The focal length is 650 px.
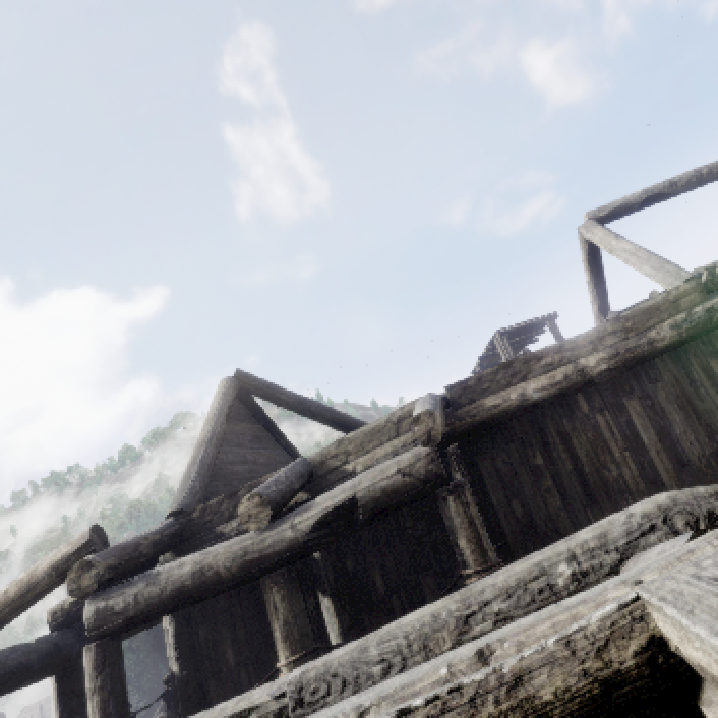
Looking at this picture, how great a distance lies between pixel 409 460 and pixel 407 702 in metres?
5.70

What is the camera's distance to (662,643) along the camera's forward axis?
1.82 meters

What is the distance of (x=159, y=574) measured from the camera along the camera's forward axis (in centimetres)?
824

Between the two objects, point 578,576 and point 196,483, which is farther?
point 196,483

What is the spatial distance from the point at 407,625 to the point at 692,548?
8.12 feet

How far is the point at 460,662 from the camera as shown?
2043 mm

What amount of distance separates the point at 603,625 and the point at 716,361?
8.60m

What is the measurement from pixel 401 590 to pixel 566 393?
375 centimetres

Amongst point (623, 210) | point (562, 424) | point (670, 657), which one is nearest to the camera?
point (670, 657)

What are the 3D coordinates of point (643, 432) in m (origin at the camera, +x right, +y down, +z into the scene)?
(4.23, 1.09, 9.17)

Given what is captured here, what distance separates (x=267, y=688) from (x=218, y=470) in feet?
31.1

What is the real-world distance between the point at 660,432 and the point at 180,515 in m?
7.38

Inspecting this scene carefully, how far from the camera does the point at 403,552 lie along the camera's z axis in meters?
9.65

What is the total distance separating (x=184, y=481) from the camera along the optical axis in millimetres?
11992

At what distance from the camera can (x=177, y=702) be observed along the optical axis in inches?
393

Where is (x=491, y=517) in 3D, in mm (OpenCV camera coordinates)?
(1967, 2301, 9395)

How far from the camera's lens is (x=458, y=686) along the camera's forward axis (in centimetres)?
195

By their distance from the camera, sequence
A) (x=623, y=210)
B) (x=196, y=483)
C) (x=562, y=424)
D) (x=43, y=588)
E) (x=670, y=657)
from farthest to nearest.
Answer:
(x=623, y=210)
(x=196, y=483)
(x=562, y=424)
(x=43, y=588)
(x=670, y=657)

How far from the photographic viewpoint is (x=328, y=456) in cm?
1030

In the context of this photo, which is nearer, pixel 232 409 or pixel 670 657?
pixel 670 657

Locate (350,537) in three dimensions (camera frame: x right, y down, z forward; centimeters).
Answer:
(-5, 264, 991)

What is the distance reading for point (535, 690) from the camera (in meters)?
1.87

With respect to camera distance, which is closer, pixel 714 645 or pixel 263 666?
pixel 714 645
